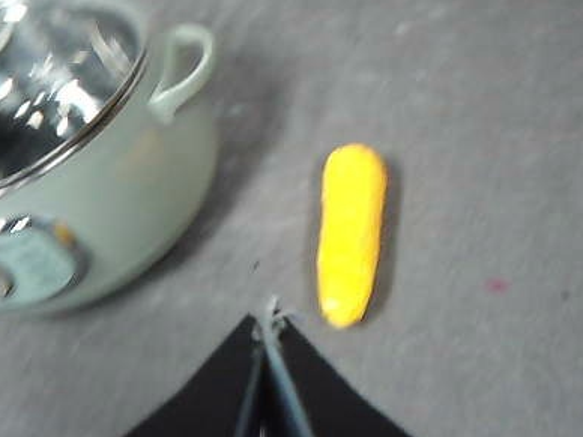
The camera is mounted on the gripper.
In this image, how far are the gripper's fingertips from the pot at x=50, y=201 in centimetres?
Answer: About 30.4 centimeters.
How far away along the pointing direction is the corn from the gripper fingertips in centimetres?
Answer: About 28.0 centimeters.
What's the horizontal offset of the corn from the tool tip in this view in centimetres?
Answer: Right 5.0 centimeters.
